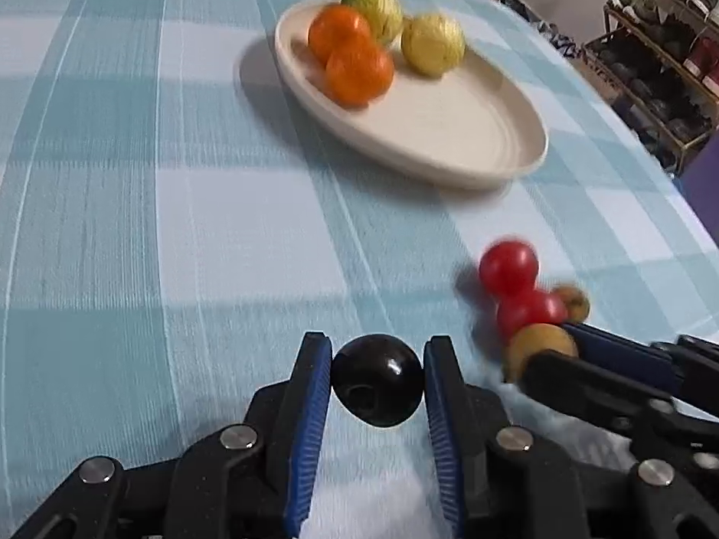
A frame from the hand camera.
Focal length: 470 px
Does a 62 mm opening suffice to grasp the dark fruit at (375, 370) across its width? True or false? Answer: True.
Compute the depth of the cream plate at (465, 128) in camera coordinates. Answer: ~361 mm.
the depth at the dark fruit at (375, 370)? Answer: ~125 mm.
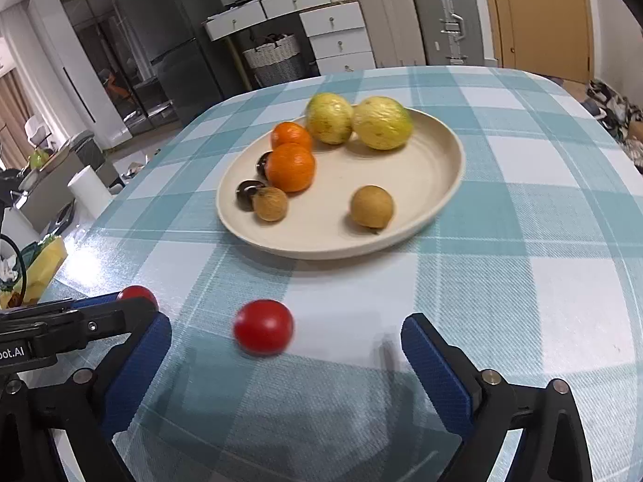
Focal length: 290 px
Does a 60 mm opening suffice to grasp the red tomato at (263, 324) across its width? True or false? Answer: True.
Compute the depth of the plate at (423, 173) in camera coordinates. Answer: ~208 mm.
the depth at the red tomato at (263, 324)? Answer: ~139 mm.
